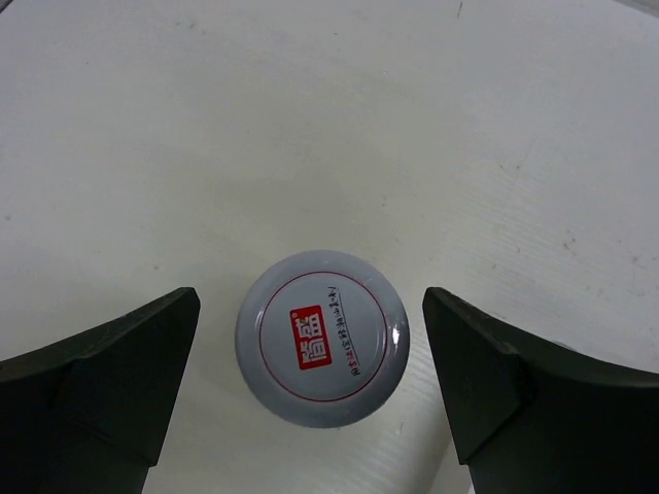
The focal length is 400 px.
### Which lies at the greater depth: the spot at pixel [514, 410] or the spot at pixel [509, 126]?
spot at pixel [509, 126]

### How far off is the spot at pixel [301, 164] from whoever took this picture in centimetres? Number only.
25.9

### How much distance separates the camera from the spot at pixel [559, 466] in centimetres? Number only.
6.7

